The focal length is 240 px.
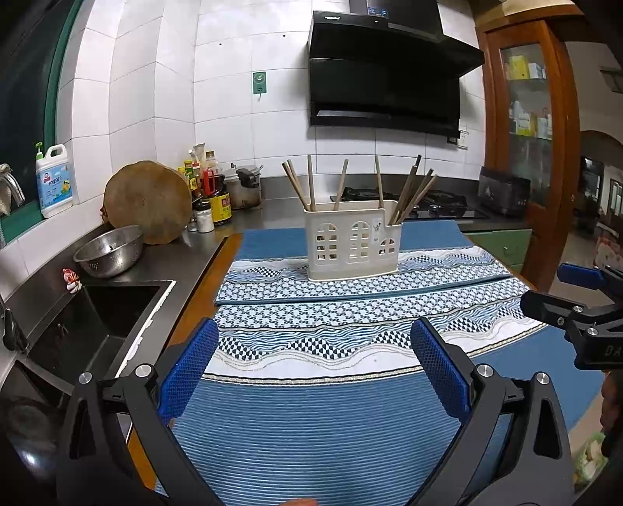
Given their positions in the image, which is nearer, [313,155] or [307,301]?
[307,301]

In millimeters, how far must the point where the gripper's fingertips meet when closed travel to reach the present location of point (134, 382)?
97

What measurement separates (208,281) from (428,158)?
135.4cm

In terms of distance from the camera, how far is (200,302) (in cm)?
43.1

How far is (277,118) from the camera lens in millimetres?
1104

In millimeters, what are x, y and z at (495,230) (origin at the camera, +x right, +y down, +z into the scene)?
(860, -102, 898)

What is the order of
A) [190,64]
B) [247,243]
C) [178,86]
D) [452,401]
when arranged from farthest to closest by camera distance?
1. [190,64]
2. [178,86]
3. [247,243]
4. [452,401]

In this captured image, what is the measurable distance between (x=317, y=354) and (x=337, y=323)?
0.241ft

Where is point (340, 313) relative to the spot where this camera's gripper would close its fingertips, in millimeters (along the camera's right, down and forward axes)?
(43, 68, 258)

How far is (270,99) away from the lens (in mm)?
1054

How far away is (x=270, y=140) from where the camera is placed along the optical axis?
115.3 cm

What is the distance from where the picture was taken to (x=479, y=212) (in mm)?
1013

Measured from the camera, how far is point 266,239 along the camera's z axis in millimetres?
660

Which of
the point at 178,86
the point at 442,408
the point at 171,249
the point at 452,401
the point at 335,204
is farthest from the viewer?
the point at 178,86

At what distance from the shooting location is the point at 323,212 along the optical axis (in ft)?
1.361

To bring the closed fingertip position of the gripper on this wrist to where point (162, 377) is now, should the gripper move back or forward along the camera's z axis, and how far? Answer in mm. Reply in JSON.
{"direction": "back", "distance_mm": 67}

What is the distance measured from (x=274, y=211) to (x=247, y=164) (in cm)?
38.3

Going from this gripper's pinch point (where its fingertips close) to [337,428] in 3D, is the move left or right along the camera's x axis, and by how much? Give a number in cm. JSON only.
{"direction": "right", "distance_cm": 2.6}

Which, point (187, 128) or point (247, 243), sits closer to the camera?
point (247, 243)

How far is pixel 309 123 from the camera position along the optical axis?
1.132m

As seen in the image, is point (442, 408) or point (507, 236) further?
point (507, 236)

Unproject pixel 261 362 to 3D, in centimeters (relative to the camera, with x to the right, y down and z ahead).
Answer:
(-7.3, 15.2, 29.9)

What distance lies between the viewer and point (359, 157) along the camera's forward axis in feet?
4.049

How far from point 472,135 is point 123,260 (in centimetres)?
191.5

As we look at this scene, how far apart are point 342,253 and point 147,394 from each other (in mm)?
420

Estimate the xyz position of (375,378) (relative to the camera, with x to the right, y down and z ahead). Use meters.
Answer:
(0.079, 0.163, 0.270)

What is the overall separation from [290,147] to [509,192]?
1.189m
